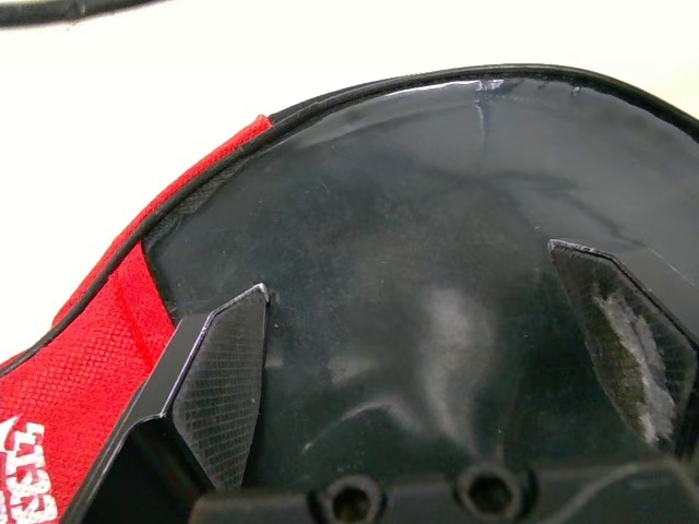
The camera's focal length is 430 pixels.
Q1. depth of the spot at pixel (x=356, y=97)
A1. Approximately 5.0 inches.

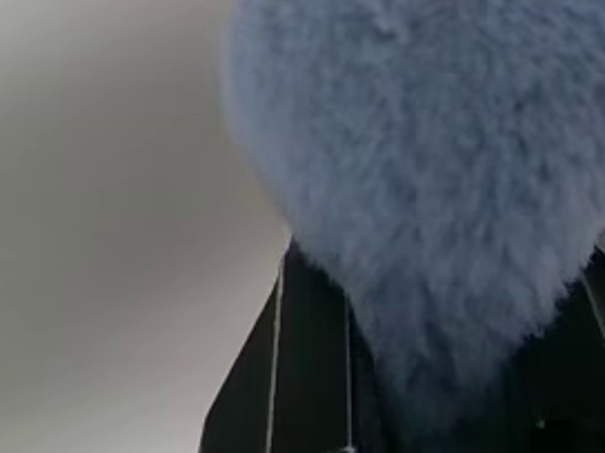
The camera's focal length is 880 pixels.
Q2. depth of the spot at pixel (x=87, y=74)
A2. Approximately 4.7 inches.

